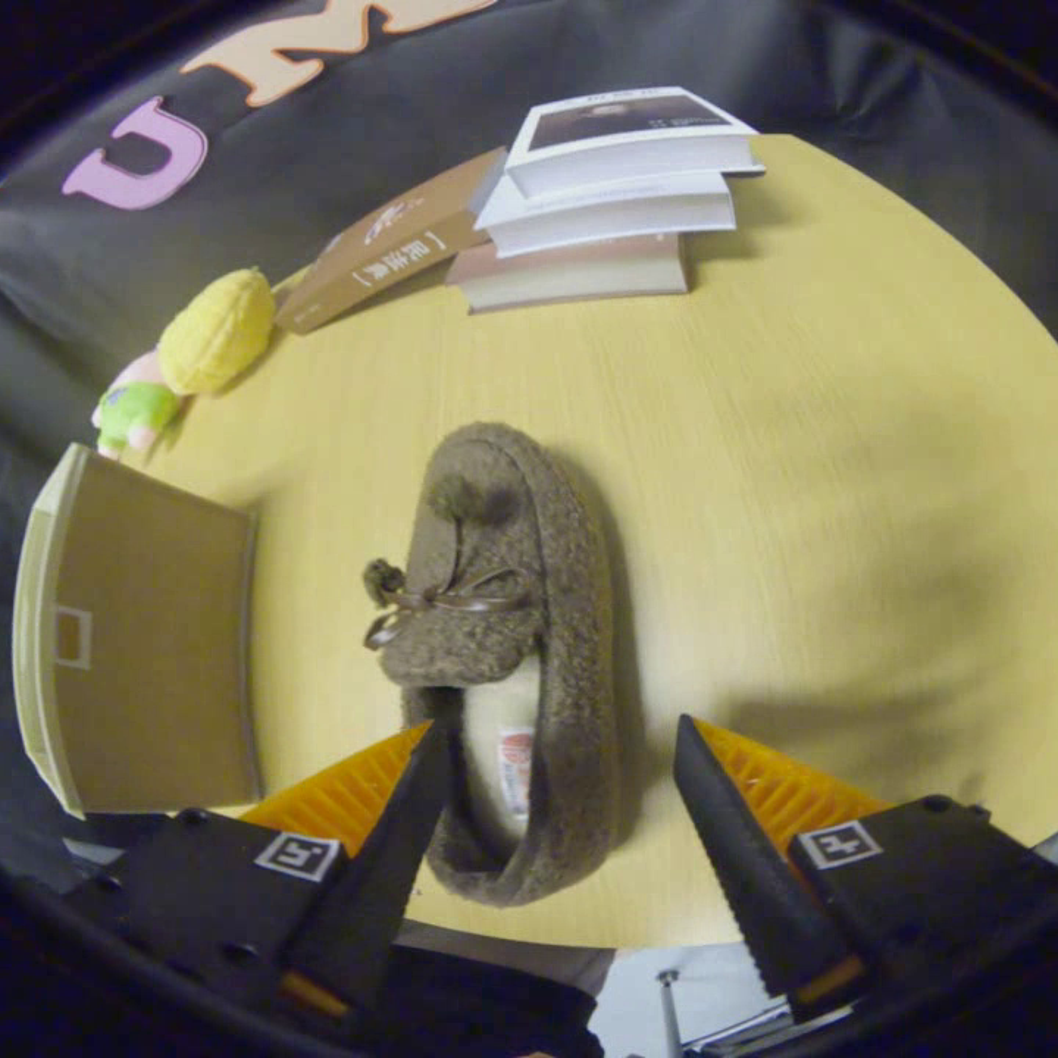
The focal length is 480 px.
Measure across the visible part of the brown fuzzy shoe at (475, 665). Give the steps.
Actual size ≈ 8.2 cm
Edges: (384, 670), (608, 659)
Size in pixels = sqrt((608 - 384)^2 + (670 - 659)^2) = 224 px
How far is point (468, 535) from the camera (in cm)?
17.6
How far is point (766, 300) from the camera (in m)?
0.251
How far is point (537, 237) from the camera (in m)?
0.265
